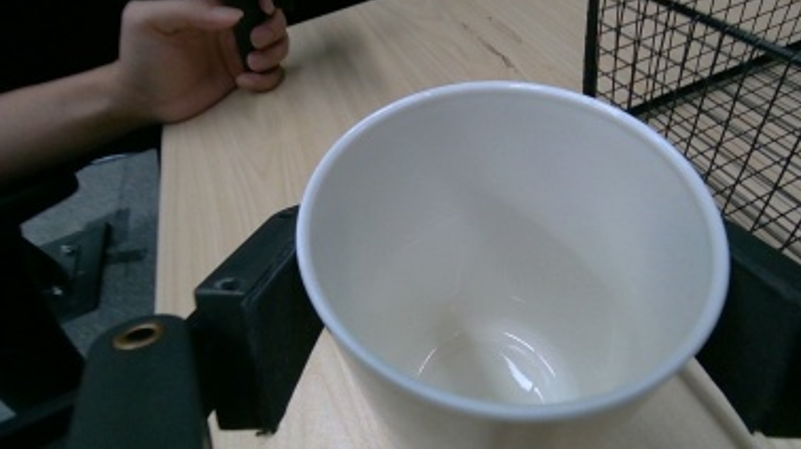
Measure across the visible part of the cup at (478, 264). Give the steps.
Real size ≈ 5.9 cm
Endpoints: (299, 264), (727, 264)
Apparent size = 727 - 299 = 428 px
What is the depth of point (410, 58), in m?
0.380
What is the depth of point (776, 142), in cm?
25.5
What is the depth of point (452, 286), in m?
0.124
